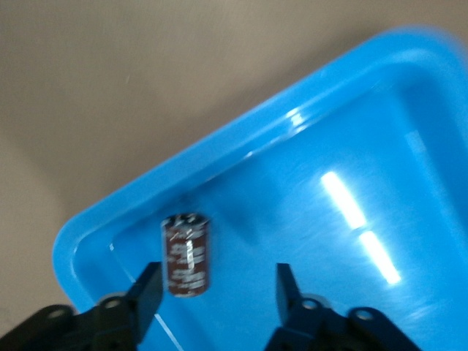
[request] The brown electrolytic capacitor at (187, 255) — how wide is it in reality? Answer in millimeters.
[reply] 25 millimeters.
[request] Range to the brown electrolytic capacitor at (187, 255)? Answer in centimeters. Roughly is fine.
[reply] 16 centimeters.
